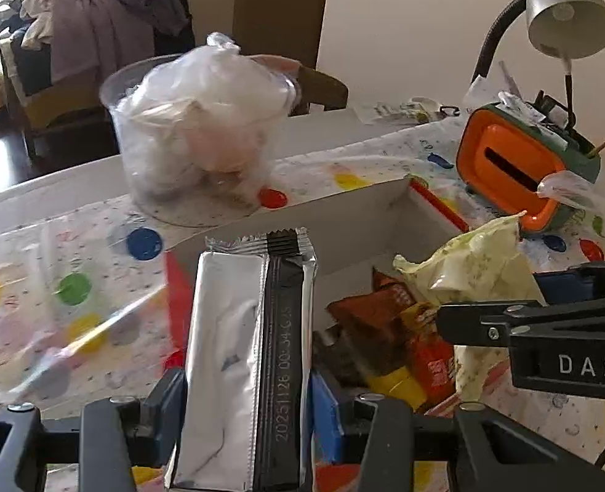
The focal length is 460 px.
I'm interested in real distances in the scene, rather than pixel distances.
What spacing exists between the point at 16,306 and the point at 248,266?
36.7 cm

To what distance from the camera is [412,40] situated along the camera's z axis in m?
1.069

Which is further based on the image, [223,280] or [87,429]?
[223,280]

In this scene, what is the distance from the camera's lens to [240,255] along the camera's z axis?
0.178 m

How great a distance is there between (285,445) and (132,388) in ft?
0.956

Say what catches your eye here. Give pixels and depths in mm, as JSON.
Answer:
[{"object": "tall silver foil snack packet", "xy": [245, 367], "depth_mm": 147}]

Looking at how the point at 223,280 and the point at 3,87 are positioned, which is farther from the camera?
the point at 3,87

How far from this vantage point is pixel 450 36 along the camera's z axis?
0.975m

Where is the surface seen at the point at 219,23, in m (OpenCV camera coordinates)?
(-0.394, -1.137, 2.131)

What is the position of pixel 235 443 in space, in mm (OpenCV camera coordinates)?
(-19, 60, 130)

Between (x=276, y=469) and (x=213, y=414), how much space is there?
27mm

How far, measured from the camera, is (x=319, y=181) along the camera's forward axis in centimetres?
65.7

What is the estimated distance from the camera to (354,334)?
1.394 ft

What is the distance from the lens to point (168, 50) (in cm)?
184.3

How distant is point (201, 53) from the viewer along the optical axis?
0.460m

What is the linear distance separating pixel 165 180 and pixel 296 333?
16.70 inches

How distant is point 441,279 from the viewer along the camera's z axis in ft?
0.656
